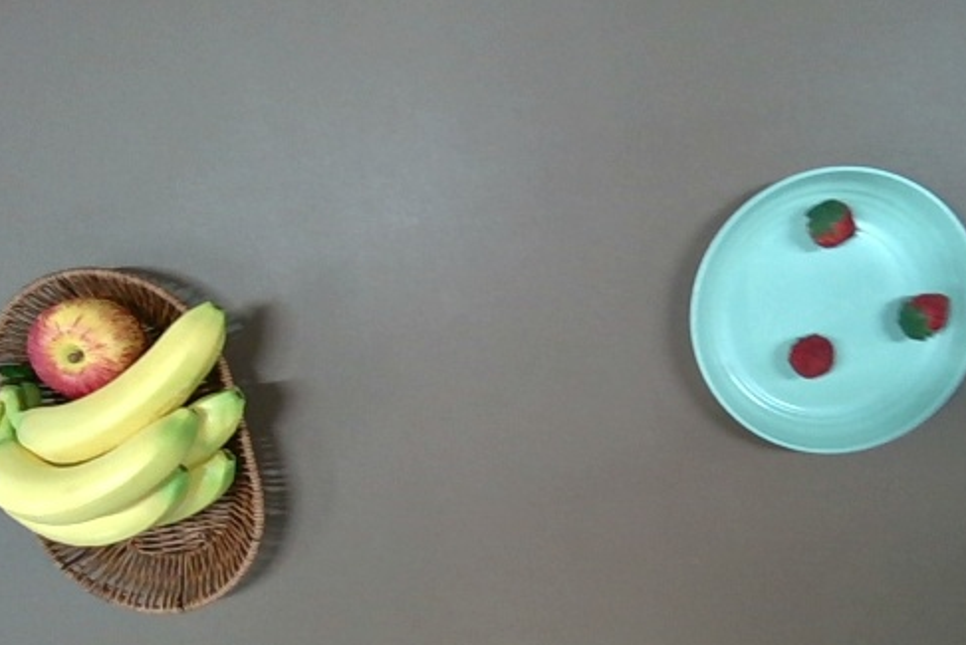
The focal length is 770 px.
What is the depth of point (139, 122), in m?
0.567
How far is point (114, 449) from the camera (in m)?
0.540
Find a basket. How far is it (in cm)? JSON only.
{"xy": [175, 568], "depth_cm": 63.5}
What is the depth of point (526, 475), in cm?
60.4
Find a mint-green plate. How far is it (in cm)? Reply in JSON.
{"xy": [770, 290], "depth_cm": 55.2}
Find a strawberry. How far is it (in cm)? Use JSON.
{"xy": [832, 225], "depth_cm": 51.3}
